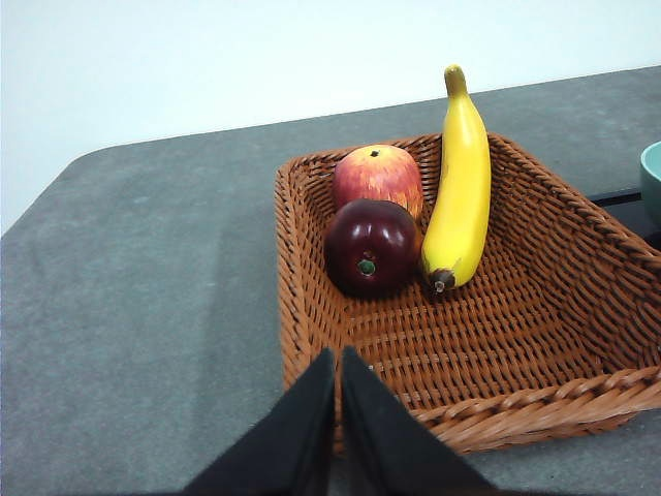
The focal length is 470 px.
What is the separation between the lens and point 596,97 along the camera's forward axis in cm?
63.7

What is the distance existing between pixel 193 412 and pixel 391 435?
216 mm

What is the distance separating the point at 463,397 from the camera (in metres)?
0.25

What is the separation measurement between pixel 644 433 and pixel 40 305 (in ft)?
1.34

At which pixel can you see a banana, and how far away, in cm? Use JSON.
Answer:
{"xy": [460, 176], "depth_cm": 34.4}

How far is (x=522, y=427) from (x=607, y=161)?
0.38 m

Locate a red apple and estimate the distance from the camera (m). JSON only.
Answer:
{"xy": [379, 176], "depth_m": 0.336}

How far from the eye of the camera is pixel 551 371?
25.6 cm

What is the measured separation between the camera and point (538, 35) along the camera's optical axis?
0.68 meters

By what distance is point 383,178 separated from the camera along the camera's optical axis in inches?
13.21

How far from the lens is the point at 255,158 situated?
0.59 metres

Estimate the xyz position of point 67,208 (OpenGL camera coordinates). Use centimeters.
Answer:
(-29.9, 4.5, -52.2)

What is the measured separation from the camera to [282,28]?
2.039ft

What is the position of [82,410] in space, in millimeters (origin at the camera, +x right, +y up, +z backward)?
(-150, -95, -275)

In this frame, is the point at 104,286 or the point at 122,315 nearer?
the point at 122,315

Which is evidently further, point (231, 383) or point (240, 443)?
point (231, 383)

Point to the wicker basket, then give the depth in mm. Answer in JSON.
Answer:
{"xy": [496, 352], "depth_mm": 271}

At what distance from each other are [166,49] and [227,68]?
0.08 m

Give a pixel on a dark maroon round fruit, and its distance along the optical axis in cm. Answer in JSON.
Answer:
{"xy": [372, 247], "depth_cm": 29.1}

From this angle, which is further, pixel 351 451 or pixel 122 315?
pixel 122 315

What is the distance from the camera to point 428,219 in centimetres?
36.6
